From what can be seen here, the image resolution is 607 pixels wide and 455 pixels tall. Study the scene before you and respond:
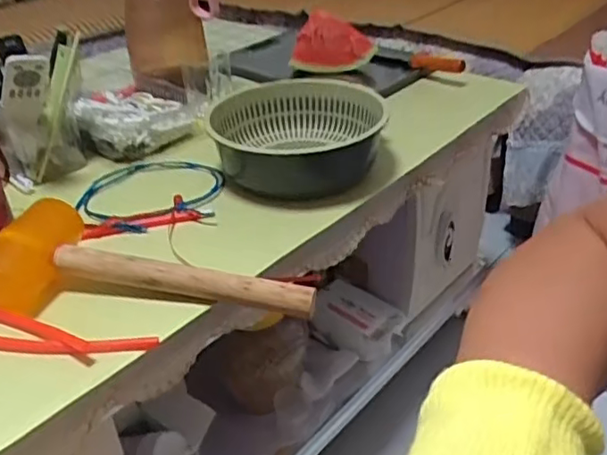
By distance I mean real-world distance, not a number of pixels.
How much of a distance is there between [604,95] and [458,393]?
0.929 metres

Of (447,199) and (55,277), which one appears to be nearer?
(55,277)

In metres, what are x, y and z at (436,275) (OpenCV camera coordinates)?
(0.228, 0.082, 1.044)

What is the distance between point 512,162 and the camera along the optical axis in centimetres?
141.3

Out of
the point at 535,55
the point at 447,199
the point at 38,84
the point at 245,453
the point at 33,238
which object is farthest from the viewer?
the point at 535,55

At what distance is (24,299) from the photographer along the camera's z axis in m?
0.567

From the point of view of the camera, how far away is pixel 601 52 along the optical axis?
106.8 cm

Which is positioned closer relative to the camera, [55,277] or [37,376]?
[37,376]

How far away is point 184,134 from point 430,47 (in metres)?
0.835

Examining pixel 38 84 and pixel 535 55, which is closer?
pixel 38 84

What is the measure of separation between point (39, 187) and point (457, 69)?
698 mm

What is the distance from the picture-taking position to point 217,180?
80.6cm

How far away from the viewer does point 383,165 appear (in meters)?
0.796

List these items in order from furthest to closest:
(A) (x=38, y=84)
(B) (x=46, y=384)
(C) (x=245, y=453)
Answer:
1. (C) (x=245, y=453)
2. (A) (x=38, y=84)
3. (B) (x=46, y=384)

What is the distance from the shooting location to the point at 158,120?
851mm

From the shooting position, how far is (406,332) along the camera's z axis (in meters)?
1.046

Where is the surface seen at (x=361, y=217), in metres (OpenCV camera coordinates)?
(0.071, -0.012, 0.742)

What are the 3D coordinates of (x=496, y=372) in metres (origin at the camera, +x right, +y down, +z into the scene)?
(0.077, 0.058, 0.243)

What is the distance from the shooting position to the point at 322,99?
2.812ft

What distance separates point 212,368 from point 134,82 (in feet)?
1.537

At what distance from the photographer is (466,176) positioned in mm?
1017

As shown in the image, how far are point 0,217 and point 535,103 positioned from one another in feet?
3.569

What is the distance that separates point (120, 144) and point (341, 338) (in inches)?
17.60
